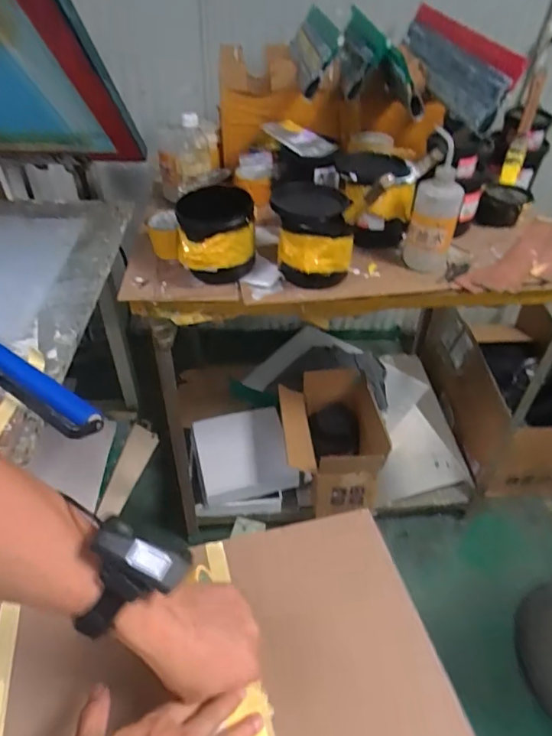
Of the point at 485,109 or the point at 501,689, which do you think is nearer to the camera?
the point at 485,109

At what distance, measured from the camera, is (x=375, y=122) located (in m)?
1.127

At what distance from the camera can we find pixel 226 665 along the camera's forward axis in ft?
1.294

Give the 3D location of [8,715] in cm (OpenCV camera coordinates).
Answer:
(-24.2, 31.4, 44.6)

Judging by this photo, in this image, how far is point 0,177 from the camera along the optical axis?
1.112 m

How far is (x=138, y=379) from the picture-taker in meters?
1.539

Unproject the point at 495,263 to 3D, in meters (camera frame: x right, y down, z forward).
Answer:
(0.397, -0.189, 0.894)

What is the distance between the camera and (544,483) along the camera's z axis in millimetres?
1499

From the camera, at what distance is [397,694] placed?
463 millimetres

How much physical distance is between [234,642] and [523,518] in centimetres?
126.9

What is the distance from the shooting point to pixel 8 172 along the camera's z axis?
1123 mm

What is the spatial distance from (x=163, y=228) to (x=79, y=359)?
118.2cm

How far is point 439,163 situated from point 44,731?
0.910 m

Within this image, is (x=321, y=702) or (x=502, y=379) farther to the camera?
(x=502, y=379)

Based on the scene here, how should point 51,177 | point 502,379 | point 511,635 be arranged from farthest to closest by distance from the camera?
point 502,379 → point 511,635 → point 51,177

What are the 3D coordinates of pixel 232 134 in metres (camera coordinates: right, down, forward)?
(-0.098, -0.532, 1.123)

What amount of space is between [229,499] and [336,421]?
35.3cm

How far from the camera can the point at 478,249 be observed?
1.024m

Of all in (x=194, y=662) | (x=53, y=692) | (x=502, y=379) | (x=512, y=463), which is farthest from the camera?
(x=502, y=379)

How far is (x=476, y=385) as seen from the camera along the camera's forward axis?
1.587 metres

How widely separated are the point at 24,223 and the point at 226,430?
75.7cm

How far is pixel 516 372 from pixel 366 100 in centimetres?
99.2
